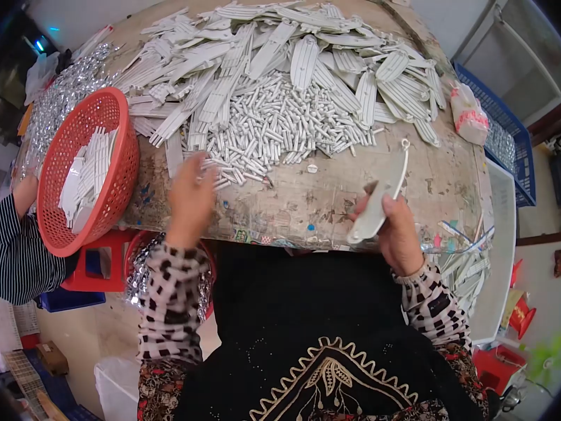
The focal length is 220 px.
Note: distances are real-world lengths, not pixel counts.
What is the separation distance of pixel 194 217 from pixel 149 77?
46.4 centimetres

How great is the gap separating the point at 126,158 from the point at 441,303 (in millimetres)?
599

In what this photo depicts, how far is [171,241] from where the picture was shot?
27.9 cm

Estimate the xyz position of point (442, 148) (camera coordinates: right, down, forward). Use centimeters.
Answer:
(38.6, -15.0, 39.3)

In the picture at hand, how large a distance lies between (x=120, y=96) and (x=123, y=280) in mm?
909

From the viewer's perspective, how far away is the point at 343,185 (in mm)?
384

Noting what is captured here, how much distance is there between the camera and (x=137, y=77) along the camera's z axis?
44.2 centimetres

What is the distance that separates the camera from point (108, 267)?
3.732 ft

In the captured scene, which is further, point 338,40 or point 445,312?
point 338,40

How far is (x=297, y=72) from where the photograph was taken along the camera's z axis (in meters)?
0.375

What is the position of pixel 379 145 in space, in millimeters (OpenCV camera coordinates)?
(202, -133, 395)

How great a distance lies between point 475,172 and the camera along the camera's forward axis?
38.3 centimetres

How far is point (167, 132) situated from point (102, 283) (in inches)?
35.64

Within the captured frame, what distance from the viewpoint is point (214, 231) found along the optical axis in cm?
38.5

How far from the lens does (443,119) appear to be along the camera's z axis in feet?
1.366

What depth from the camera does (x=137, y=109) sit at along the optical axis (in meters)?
0.386

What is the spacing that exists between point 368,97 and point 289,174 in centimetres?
25.3

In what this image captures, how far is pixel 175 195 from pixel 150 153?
234mm

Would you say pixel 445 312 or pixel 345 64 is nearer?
pixel 445 312

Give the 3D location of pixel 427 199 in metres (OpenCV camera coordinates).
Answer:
(0.306, -0.023, 0.373)
